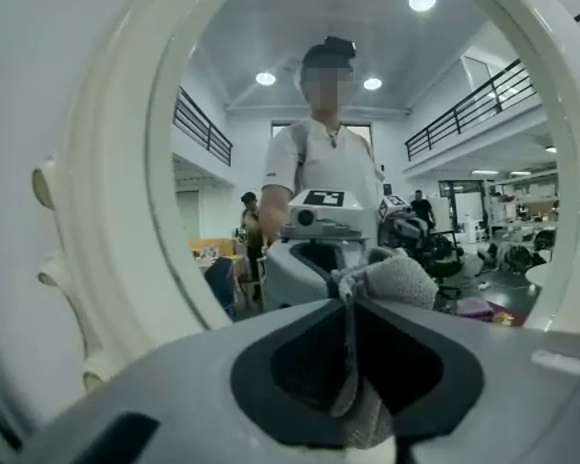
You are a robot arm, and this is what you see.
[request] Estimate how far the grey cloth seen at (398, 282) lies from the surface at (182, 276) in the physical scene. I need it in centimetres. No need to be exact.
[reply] 13 cm
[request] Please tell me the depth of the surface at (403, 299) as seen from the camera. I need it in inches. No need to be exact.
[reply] 4 in
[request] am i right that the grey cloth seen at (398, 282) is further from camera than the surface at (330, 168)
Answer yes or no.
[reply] No
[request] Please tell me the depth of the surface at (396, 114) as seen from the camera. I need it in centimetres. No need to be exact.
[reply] 545 cm
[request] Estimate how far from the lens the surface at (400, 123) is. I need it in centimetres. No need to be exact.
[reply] 551 cm
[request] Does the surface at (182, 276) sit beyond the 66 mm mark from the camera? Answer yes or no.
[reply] Yes
